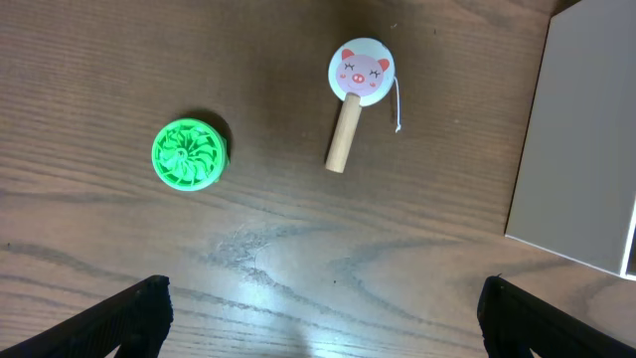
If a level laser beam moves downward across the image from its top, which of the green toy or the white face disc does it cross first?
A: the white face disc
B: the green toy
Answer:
A
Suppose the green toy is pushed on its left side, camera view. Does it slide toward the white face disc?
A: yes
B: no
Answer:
A
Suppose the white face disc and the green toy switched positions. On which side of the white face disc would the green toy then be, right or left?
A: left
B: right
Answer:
B
